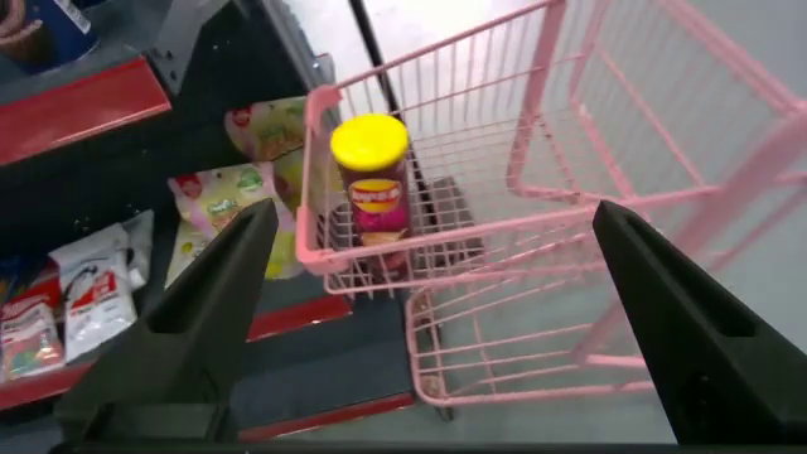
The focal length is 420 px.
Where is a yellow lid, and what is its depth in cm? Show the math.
Pixel: (371, 138)
Endpoints: (331, 148), (406, 136)
Span in the image = √((406 - 331)² + (148 - 136)²) = 76 px
Real span ≈ 6.7 cm
Depth = focal length · real span / span in the image = 420 · 6.7 / 76 = 37.0 cm
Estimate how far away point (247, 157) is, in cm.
70.6
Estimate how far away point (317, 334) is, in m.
1.027
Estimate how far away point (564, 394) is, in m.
0.850
